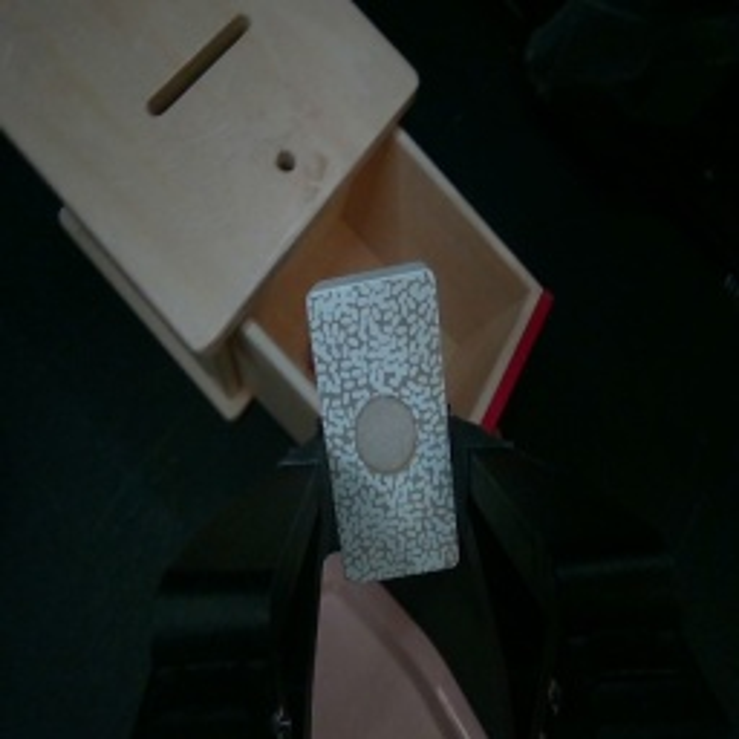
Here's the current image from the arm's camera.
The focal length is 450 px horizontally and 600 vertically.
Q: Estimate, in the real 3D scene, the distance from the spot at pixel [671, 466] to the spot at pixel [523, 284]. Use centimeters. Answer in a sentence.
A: The distance of the spot at pixel [671, 466] from the spot at pixel [523, 284] is about 19.3 cm.
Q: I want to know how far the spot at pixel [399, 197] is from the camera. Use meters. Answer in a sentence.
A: From the viewpoint of this photo, the spot at pixel [399, 197] is 0.266 m away.
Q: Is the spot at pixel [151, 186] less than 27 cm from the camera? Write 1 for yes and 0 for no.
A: 1
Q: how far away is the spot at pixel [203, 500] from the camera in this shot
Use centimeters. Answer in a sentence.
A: Seen from the camera, the spot at pixel [203, 500] lies at a depth of 27.2 cm.
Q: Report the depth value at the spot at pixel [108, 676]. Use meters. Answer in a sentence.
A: The camera is separated from the spot at pixel [108, 676] by 0.243 m.
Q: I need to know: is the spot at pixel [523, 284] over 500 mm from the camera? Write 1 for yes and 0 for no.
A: 0
